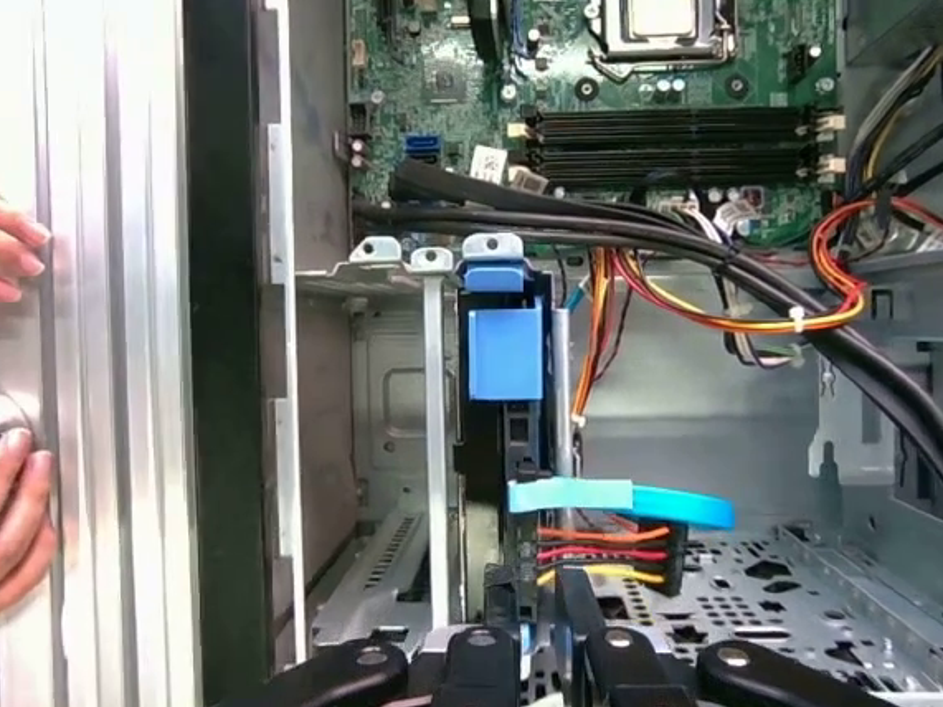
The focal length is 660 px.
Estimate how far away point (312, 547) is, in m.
0.25
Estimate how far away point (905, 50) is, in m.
0.31
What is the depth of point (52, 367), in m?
0.35
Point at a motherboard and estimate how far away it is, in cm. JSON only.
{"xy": [653, 68], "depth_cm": 32.5}
